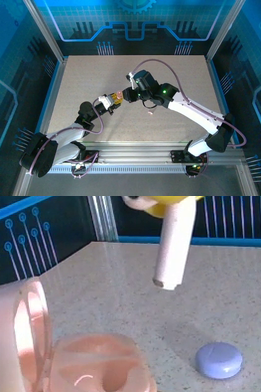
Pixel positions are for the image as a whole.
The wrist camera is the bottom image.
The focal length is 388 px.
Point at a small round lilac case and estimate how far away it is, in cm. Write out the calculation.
Position in the image: (218, 359)
Edge pixels: (193, 361), (242, 361)
Size in the image = 242 - 193 = 49 px
Physical size ≈ 5.1 cm
Depth = focal length · physical size / size in the image = 388 · 5.1 / 49 = 40.4 cm
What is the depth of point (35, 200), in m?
0.79
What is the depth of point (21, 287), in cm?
7.1
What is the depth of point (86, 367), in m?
0.07
